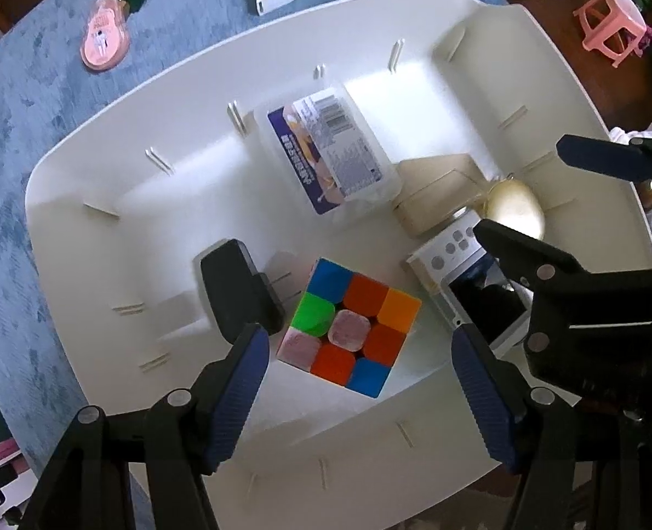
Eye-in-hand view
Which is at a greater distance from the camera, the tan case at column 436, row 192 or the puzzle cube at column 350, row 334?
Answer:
The tan case.
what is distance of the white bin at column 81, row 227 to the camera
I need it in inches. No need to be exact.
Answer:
7in.
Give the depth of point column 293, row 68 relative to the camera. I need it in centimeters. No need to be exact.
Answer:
17cm.
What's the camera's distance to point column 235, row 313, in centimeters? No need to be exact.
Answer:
19cm.
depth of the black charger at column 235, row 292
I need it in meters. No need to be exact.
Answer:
0.19m.
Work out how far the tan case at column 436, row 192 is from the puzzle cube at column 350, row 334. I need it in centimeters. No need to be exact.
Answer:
10cm.
